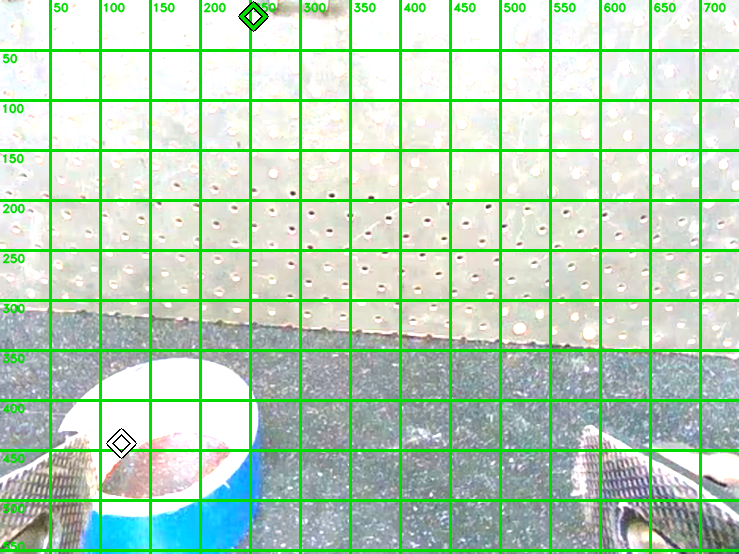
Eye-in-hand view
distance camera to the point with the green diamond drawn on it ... 29 centimetres
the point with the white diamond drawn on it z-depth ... 26 centimetres
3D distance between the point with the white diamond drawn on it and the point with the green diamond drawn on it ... 25 centimetres
